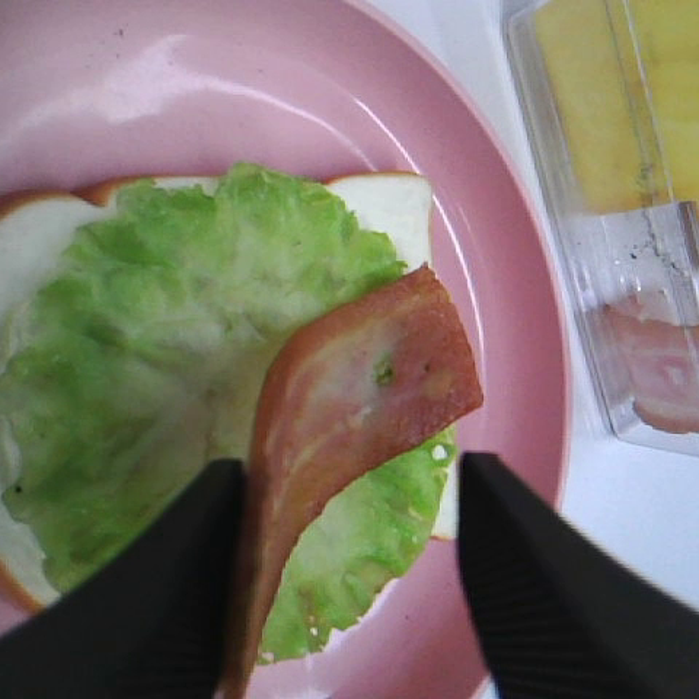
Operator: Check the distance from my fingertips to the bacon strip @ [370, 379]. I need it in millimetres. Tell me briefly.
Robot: The gap is 59 mm.
